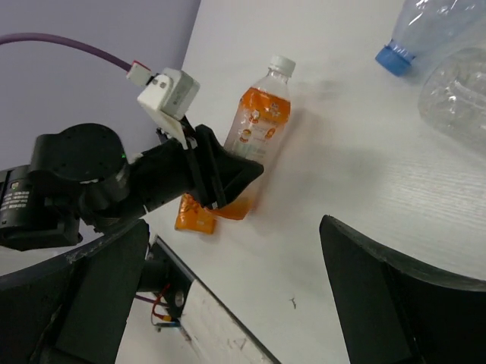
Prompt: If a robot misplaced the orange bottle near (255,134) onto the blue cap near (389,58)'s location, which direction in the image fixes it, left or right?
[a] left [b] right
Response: [a] left

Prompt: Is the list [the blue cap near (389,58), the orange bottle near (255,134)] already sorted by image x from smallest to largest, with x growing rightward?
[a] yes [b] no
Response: [b] no

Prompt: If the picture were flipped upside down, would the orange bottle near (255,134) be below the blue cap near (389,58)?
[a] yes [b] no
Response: [b] no

